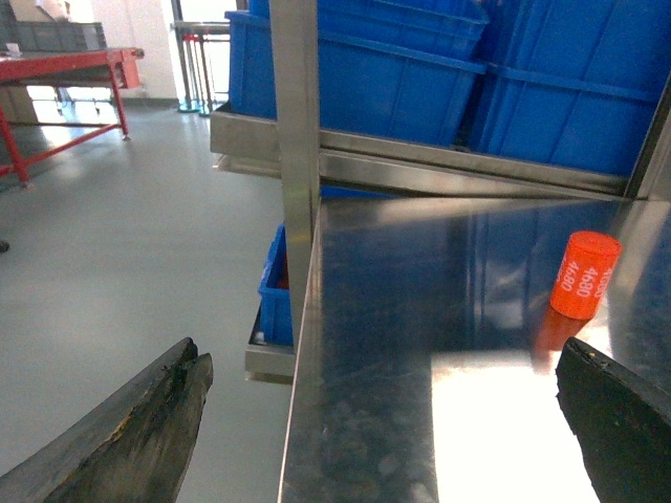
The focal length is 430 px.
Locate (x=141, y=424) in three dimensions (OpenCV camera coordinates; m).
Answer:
(-0.035, 0.029, 0.074)

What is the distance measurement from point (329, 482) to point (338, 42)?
2.264 feet

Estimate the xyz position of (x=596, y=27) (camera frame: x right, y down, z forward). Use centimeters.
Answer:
(41.1, -38.0, 67.7)

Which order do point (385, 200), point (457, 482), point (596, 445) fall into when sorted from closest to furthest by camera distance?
point (596, 445)
point (457, 482)
point (385, 200)

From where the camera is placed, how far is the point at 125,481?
2.78 inches

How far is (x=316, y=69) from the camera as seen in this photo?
0.630m

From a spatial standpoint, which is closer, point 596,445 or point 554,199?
point 596,445

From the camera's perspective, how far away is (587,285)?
0.422 meters

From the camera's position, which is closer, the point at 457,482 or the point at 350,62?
the point at 457,482

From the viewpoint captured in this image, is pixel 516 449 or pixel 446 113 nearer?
pixel 516 449

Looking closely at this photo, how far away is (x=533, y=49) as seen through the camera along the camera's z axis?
0.698 metres

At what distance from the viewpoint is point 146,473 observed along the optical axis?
7.6 centimetres

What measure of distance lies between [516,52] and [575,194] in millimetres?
267

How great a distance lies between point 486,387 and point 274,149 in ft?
1.763

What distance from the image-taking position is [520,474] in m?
0.294

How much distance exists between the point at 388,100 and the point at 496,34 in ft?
0.745

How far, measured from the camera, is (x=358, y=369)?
38.1cm

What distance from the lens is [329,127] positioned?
819mm

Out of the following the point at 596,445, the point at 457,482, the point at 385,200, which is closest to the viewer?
the point at 596,445

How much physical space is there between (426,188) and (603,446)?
2.247ft

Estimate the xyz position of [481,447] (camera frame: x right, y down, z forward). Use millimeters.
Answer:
(103, 139, 312)

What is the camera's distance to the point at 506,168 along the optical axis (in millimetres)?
765

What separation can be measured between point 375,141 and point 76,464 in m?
0.732
